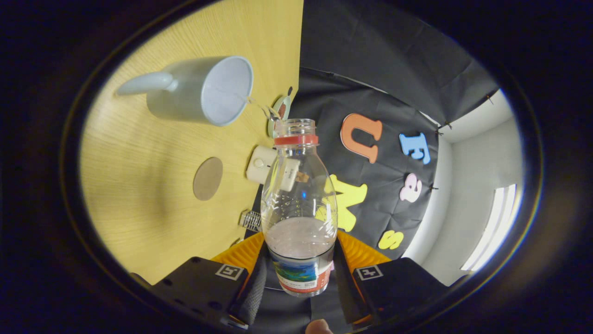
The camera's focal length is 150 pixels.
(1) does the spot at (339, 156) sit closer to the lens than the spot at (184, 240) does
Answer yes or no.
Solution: no
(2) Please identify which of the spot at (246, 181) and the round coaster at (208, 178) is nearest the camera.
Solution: The round coaster at (208, 178), I think.
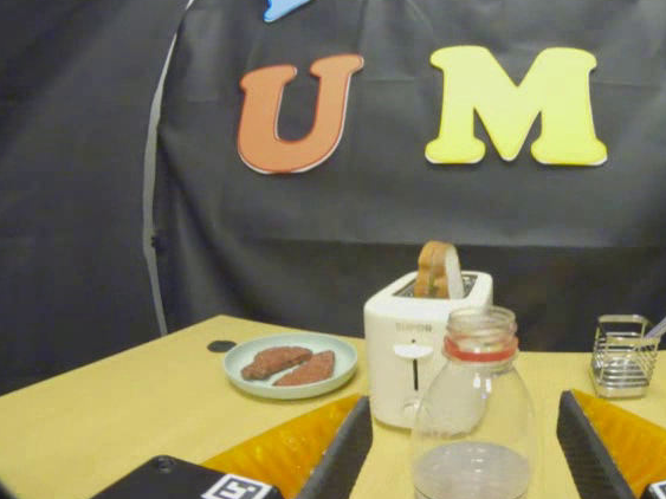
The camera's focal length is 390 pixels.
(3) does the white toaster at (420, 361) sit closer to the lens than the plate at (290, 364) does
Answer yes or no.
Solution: yes
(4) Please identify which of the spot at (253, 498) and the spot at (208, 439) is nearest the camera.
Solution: The spot at (253, 498), I think.
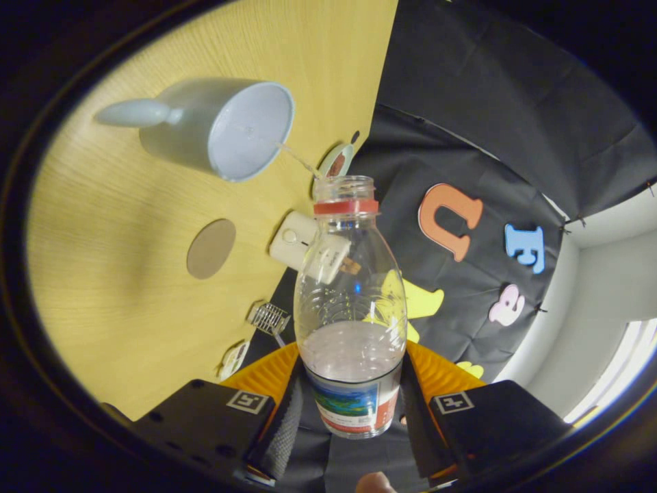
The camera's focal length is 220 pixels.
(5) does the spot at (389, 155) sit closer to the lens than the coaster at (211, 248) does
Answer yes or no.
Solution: no
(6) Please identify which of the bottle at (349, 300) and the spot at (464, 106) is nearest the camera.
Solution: The bottle at (349, 300), I think.
